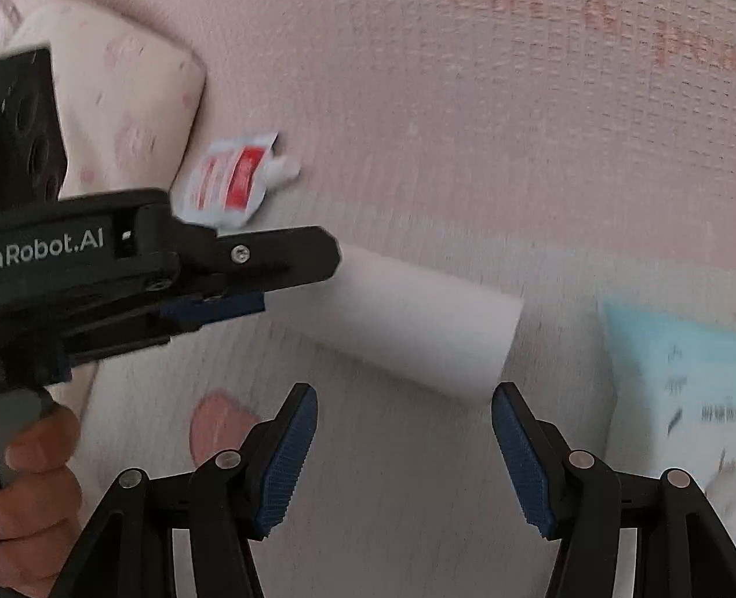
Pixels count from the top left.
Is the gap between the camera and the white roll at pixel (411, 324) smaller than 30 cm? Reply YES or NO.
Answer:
YES
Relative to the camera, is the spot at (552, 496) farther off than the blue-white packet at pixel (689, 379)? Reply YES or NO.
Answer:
NO
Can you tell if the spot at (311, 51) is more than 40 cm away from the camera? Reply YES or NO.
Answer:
NO
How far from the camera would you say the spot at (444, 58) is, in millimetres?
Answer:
~166 mm
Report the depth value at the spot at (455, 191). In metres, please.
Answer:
~0.169 m
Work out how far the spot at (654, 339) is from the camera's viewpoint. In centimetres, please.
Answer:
~10.1 cm
